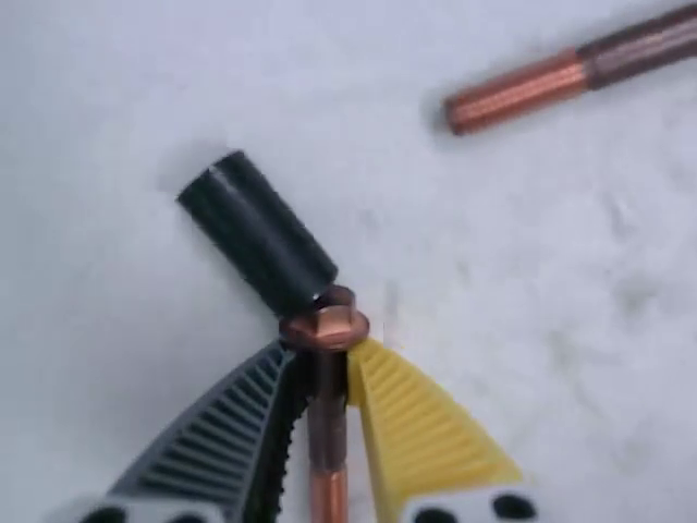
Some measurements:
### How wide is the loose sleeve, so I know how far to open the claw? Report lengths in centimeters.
approximately 1.9 centimetres

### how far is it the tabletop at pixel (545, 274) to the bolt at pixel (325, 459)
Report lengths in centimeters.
approximately 7.2 centimetres

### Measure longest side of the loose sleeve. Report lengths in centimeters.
approximately 3.8 centimetres

